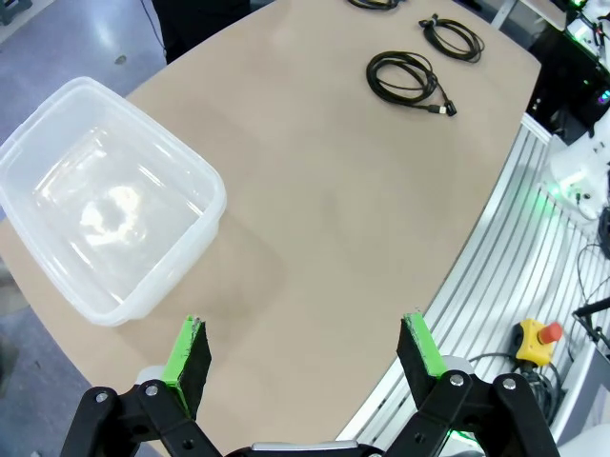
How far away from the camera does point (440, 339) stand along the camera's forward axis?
58.0 centimetres

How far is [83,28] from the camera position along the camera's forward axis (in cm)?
177.5

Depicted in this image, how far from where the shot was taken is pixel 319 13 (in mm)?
655

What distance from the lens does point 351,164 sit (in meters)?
0.516

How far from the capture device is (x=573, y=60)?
1225 mm

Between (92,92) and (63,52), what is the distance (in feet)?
6.905

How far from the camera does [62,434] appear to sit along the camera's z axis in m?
1.009

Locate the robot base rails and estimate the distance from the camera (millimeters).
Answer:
(515, 256), 659 millimeters

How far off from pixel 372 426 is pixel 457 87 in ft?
2.193

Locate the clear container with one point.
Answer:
(104, 219)

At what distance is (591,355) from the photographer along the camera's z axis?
53.0 cm

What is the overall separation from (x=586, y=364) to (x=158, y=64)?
2229mm

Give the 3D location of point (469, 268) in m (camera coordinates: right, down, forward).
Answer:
(0.330, 0.067, 0.635)

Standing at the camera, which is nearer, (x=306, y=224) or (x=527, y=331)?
(x=306, y=224)

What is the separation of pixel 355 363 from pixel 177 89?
1.705ft

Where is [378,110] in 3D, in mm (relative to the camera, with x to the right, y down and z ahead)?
(129, -214, 563)

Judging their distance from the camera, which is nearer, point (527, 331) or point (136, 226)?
point (136, 226)

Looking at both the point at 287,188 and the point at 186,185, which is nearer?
the point at 186,185

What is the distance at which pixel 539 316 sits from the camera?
0.617m
